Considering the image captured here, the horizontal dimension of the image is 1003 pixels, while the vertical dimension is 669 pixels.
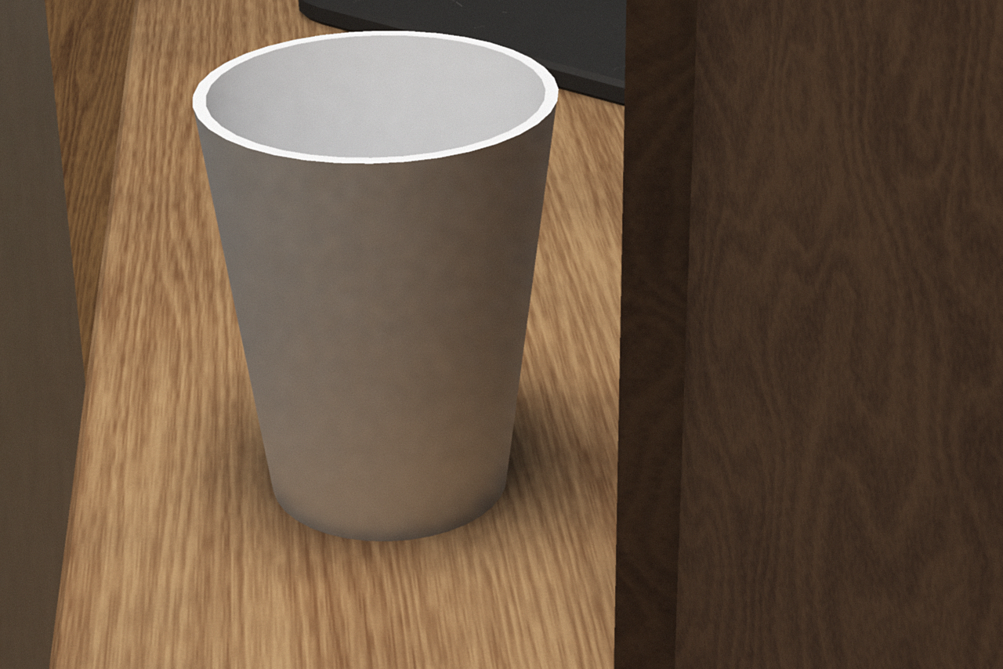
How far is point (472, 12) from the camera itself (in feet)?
2.920

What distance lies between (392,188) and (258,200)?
0.034m

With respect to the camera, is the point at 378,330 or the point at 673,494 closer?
the point at 673,494

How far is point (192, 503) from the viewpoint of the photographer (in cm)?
57.7

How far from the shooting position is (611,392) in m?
0.629

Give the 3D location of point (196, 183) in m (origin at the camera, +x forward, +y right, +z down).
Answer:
(0.764, -0.105, -0.052)

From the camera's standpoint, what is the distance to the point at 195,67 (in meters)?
0.865

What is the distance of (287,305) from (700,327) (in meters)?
0.197

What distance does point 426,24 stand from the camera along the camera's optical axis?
0.878 m

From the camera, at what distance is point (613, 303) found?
0.679 metres

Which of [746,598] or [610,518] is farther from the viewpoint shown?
[610,518]

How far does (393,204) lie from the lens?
19.88 inches

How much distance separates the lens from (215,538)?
1.843 feet

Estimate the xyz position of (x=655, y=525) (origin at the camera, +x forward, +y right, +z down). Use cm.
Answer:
(37.7, 2.6, 3.2)

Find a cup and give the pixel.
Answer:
[381,265]

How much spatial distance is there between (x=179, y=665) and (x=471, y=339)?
0.339 ft

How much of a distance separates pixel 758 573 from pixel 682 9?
0.280ft

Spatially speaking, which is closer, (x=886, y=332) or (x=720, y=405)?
(x=886, y=332)
